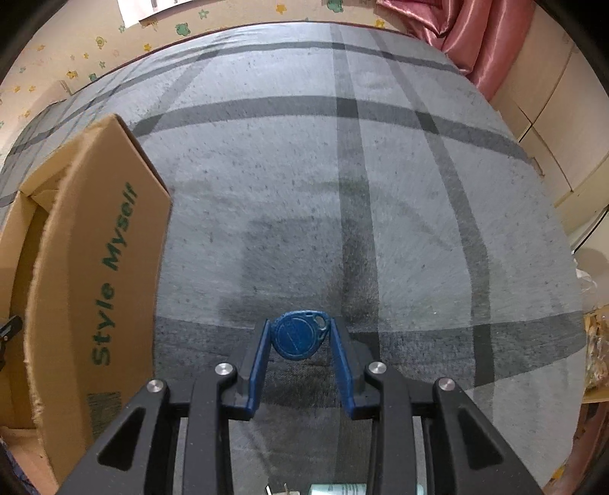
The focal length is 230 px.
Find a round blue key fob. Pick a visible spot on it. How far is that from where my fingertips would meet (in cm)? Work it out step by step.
Where the fingertips would meet: pixel (302, 328), depth ≈ 12.9 cm
Round blue key fob: pixel (299, 335), depth ≈ 11.9 cm
Ahead = object depth - fingertip depth = 11.9 - 12.9 = -1.0 cm
Right of the fingertips ≈ -0.2 cm
Down from the fingertips ≈ 0.1 cm
Total distance = √(ahead² + right² + down²) = √((-1.0)² + (-0.2)² + 0.1²) = 1.0 cm
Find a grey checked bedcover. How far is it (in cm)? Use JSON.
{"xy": [342, 209], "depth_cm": 19.5}
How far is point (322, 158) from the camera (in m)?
0.22
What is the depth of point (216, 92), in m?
0.28
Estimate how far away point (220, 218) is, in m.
0.20
